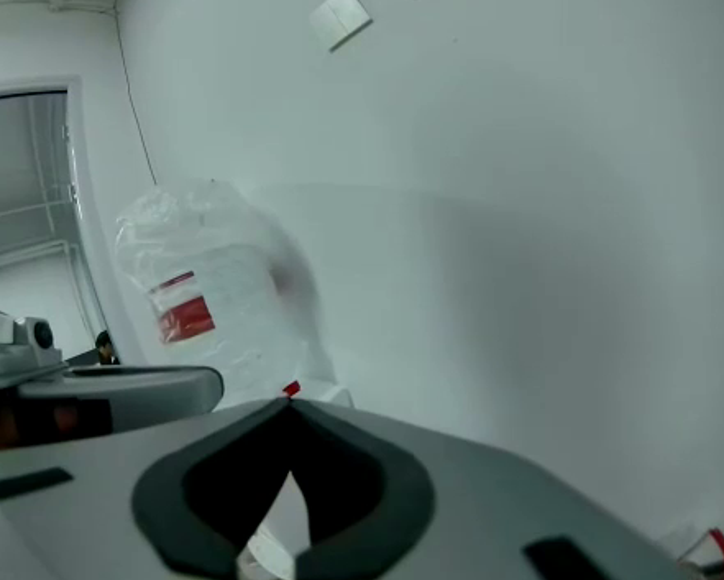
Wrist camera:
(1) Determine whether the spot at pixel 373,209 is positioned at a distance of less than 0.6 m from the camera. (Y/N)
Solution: Y
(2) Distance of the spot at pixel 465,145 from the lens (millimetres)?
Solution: about 263 mm
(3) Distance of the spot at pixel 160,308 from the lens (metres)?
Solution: about 0.302 m
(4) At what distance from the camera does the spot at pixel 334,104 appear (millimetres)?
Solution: about 300 mm
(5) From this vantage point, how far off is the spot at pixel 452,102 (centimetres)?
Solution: about 24.9 cm
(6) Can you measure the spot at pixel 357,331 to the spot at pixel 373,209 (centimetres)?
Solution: about 20.3 cm
